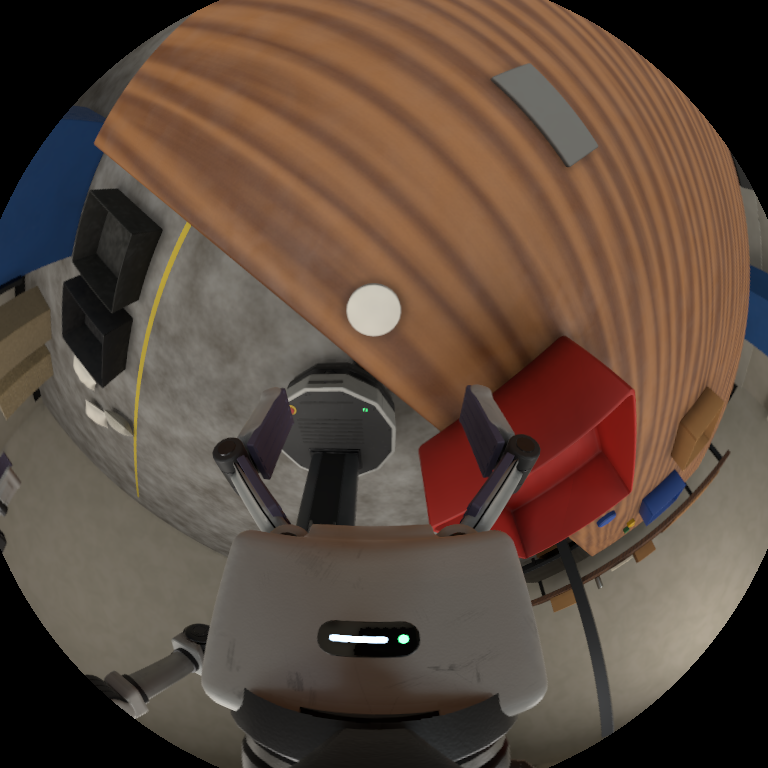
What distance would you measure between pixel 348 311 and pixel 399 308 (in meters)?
0.046

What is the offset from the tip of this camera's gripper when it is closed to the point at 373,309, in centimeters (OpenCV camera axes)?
(-0.5, -7.8, 8.3)

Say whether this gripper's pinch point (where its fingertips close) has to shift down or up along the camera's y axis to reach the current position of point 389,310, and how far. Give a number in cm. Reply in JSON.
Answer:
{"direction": "up", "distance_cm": 7.7}

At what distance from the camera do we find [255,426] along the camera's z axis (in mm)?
100

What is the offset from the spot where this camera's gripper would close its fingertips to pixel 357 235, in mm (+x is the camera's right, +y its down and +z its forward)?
(-18, -140, 55)

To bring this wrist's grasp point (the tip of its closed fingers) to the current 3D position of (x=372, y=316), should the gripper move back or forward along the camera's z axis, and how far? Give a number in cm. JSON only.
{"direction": "forward", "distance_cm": 8.6}

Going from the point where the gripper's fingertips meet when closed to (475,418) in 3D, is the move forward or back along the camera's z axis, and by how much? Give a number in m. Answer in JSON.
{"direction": "back", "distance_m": 0.019}

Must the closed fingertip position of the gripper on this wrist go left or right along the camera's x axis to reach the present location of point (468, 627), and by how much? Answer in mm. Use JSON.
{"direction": "right", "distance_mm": 21}

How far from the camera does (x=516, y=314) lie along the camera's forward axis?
0.230 meters

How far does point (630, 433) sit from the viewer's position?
0.179 metres

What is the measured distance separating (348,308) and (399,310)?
0.152ft

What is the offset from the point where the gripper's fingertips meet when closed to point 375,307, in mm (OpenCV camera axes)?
(-3, -79, 82)

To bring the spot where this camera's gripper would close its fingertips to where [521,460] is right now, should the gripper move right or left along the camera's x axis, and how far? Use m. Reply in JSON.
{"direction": "right", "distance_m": 0.058}

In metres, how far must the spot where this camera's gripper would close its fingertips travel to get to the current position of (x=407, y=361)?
0.130

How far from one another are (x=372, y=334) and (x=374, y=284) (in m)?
0.047

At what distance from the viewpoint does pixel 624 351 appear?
0.249 metres

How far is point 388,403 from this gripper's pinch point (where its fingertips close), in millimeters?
969

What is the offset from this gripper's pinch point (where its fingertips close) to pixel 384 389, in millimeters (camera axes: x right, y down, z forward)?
(7, 14, 995)

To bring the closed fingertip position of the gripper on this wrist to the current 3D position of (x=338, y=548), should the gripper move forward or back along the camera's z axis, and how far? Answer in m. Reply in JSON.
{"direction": "back", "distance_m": 0.089}

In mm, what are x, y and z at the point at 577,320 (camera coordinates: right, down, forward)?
(229, -75, 230)
